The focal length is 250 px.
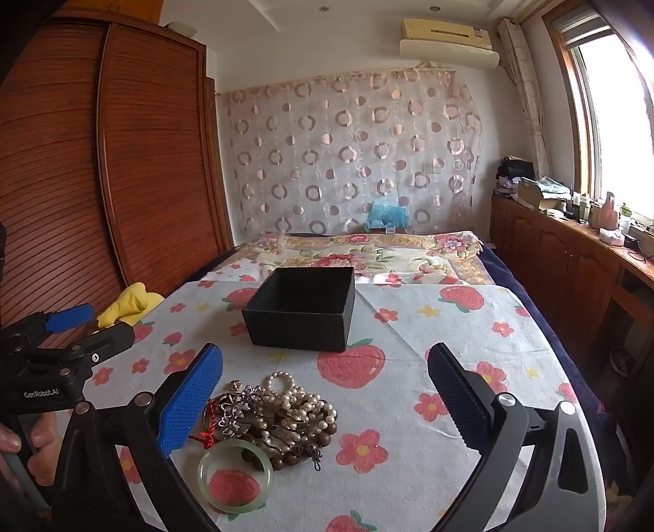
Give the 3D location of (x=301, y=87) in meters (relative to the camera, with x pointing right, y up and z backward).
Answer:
(-0.208, 1.633, -1.739)

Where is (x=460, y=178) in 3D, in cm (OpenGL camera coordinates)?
(113.9, 82.2, -180.4)

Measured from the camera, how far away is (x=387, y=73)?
1556 millimetres

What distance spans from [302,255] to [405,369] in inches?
46.11

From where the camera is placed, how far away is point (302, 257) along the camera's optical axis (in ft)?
4.47

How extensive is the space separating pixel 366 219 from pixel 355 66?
141.5 centimetres

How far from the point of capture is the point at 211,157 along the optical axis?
125.4 cm

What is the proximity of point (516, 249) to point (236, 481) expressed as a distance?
2.04 m

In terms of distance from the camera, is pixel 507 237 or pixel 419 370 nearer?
pixel 419 370

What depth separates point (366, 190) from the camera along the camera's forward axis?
81.57 inches

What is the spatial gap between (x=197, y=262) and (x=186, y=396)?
4.327 feet

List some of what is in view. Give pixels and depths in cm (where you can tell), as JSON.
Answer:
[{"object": "silver ornament", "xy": [235, 411], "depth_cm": 21.1}, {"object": "black box", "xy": [303, 312]}, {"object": "pearl strand", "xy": [303, 402]}, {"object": "red cord", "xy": [207, 434]}, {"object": "pale green bangle", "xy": [235, 476]}, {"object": "flower-and-strawberry cloth", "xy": [409, 327], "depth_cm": 32.4}]

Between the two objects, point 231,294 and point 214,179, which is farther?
point 214,179

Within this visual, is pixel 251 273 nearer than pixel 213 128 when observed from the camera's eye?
Yes

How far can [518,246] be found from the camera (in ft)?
4.77

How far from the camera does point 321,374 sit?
267 mm

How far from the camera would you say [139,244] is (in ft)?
2.70

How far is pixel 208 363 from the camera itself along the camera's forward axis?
0.310 ft
